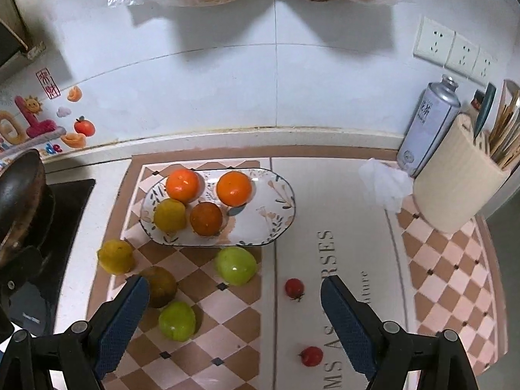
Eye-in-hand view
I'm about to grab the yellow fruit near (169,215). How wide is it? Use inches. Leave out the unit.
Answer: 2.4
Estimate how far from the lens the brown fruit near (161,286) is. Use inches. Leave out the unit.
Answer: 12.4
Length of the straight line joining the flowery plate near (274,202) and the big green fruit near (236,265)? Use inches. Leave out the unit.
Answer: 5.8
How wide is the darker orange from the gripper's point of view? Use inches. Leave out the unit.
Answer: 2.1
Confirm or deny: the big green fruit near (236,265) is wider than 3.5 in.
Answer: no
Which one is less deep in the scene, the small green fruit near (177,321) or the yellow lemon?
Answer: small green fruit
